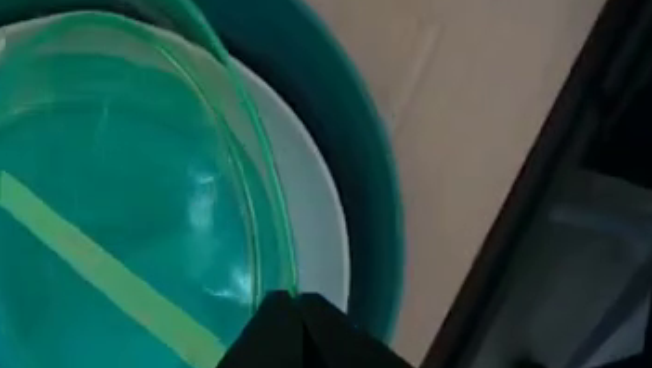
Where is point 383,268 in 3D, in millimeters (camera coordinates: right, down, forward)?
(21, 32, 232)

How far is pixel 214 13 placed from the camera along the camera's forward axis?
0.217m

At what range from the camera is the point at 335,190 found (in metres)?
0.224

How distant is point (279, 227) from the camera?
225 millimetres

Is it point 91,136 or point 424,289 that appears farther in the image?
point 424,289

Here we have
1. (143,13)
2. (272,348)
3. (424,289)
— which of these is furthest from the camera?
(424,289)

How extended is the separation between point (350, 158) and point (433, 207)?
0.195ft

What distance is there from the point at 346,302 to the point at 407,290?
0.052 meters

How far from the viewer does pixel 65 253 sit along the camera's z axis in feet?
0.715

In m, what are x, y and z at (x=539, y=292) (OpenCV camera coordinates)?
(0.095, 0.049, 0.281)

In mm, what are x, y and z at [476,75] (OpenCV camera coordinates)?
(62, -45, 265)

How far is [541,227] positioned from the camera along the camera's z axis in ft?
0.908

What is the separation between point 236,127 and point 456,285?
0.124m

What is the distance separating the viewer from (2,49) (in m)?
0.203

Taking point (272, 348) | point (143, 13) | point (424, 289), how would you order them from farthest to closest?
point (424, 289)
point (143, 13)
point (272, 348)

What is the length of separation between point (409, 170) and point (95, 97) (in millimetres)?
133

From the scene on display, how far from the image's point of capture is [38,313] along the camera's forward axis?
218mm

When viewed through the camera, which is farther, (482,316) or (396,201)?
(482,316)

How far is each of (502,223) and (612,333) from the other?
7.5cm

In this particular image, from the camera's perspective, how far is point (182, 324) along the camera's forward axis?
0.223 metres

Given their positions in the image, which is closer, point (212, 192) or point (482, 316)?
point (212, 192)

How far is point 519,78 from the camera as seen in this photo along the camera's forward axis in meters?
0.268

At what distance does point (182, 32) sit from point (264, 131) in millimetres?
46
